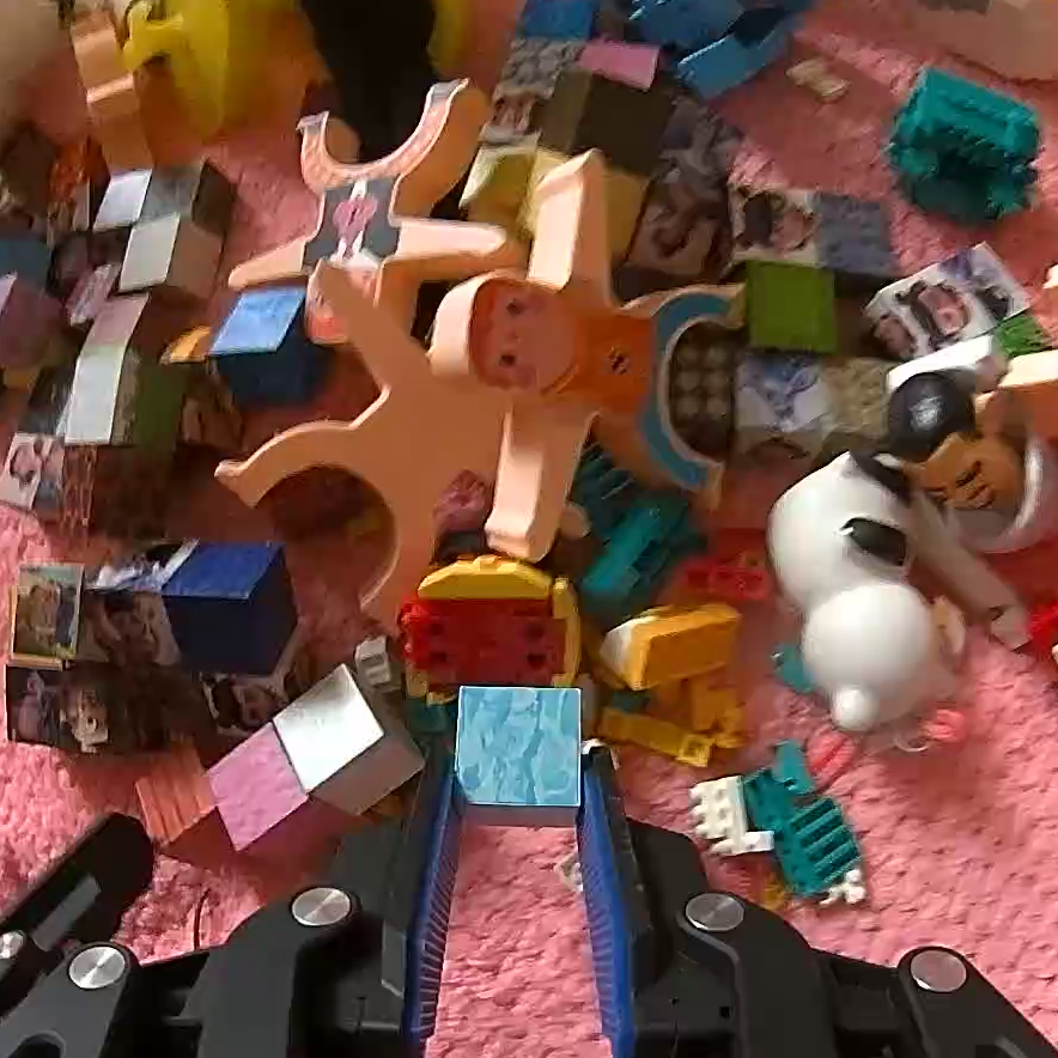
In a horizontally flipped copy of this photo, which side would the white-and-black toy animal be on compared with the pink-and-grey cube block @ column 309, row 766, right or left? -> Left.
If the white-and-black toy animal is dragged toward the pink-and-grey cube block @ column 309, row 766, which side of the white-and-black toy animal trails, right or left? -> Right.
Which way, left or right in the image, would the teal brick @ column 967, row 144 be shoved if the light blue cube block @ column 518, row 760 were pushed straight into it? -> Right.
From the camera's view, a person staring at the teal brick @ column 967, row 144 hears 'look at the light blue cube block @ column 518, row 760'. Which way do they turn, left or right? -> Left.
Someone sharing the camera's viewpoint is told to glance toward the yellow plastic toy. With 12 o'clock straight ahead, should they glance nearer 3 o'clock or 9 o'clock? -> 9 o'clock.
